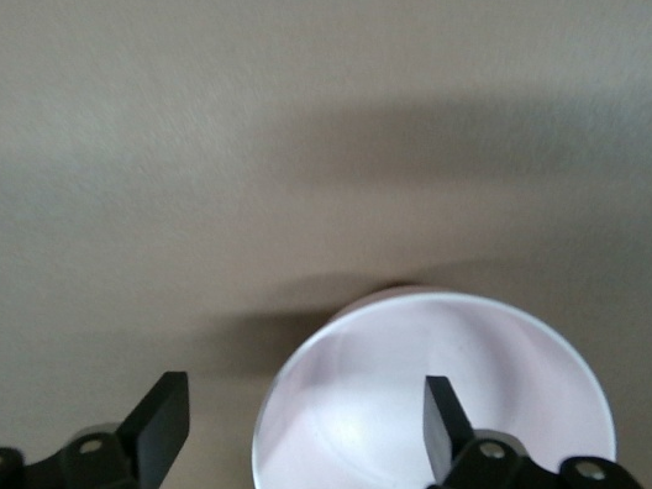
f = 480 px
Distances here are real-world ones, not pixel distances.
The distance of point [89, 266] from point [546, 250] is about 7 inches.
In camera coordinates, point [353, 16] has a depth of 7 inches.
Along the camera's viewing axis, point [546, 250] is 7 inches out.
